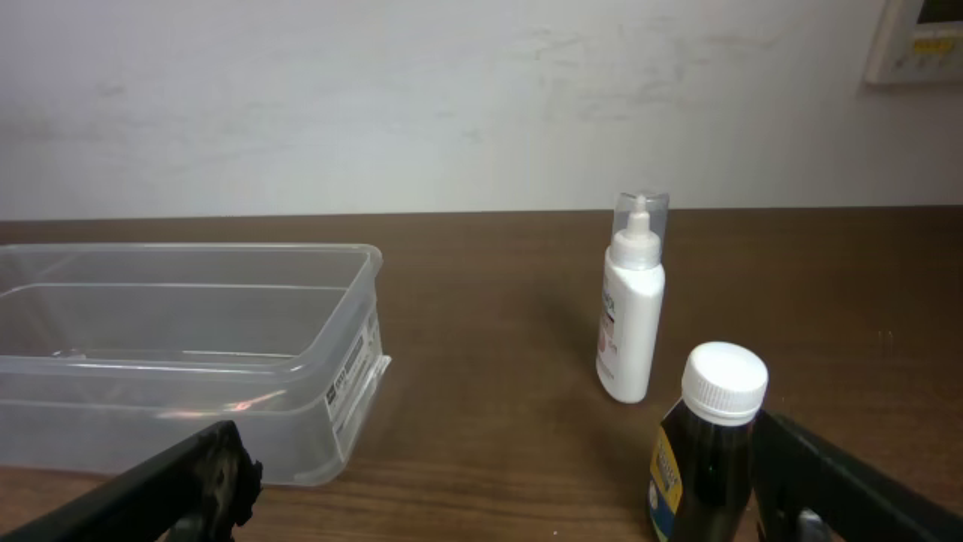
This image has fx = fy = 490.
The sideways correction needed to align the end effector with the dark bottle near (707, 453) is 9 cm right.
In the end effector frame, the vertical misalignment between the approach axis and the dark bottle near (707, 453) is 8 cm down.
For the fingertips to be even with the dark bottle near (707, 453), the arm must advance 8 cm.
